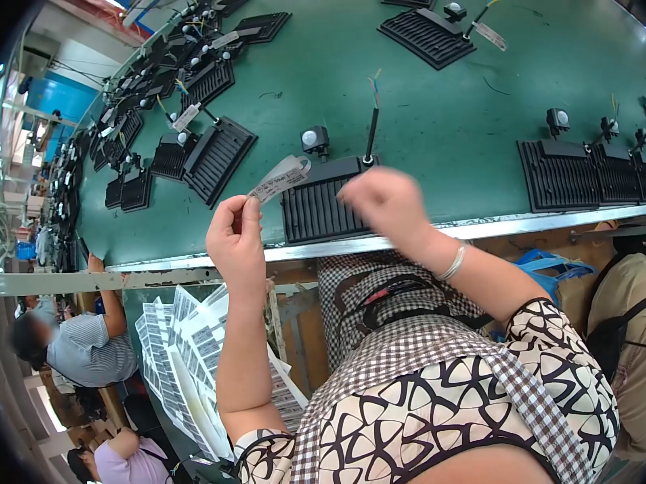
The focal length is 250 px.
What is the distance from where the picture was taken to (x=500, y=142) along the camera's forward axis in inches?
12.51

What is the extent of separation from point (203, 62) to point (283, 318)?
0.768 meters

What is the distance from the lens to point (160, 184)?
1.931 feet

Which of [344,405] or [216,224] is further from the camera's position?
[216,224]

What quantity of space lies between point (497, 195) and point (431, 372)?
298mm

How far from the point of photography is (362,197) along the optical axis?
275mm

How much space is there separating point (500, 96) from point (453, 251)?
0.338m

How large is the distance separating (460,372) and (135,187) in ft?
2.830

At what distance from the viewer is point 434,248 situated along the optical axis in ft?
0.911

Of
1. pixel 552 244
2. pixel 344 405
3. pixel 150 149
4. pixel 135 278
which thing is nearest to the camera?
pixel 344 405

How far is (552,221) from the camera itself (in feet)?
0.919

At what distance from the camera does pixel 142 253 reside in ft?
1.985

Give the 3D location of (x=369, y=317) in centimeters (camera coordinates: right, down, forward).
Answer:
(8.1, 13.3, 41.6)

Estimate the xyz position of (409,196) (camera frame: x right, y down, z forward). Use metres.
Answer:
(0.100, -0.053, 0.271)

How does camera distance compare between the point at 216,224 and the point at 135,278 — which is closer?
the point at 216,224

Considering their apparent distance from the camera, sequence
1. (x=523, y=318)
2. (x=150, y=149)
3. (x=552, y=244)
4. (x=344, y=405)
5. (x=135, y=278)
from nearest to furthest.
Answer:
1. (x=344, y=405)
2. (x=523, y=318)
3. (x=135, y=278)
4. (x=150, y=149)
5. (x=552, y=244)

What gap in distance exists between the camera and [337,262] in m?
0.665

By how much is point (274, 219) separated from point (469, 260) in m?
0.324

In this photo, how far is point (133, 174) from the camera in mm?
595

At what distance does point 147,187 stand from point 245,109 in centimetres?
38.2

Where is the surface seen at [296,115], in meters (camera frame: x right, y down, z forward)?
(-0.056, -0.252, 0.449)

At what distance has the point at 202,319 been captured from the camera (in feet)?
1.448

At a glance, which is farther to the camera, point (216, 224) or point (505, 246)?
point (505, 246)
